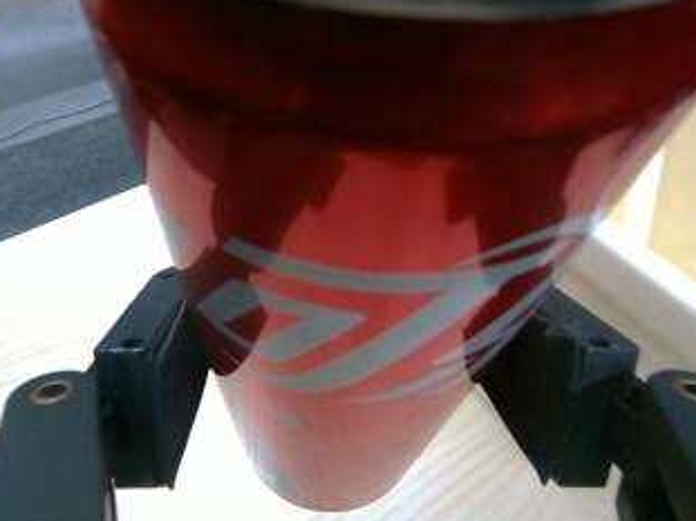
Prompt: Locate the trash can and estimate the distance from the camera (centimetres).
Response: I can't see the trash can here.

Prompt: What's the range from the camera to the can at x=356, y=298 (centimetres)? Round it.
Response: 5 cm

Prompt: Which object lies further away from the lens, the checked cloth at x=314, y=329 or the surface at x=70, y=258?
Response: The camera can't see the checked cloth from here.

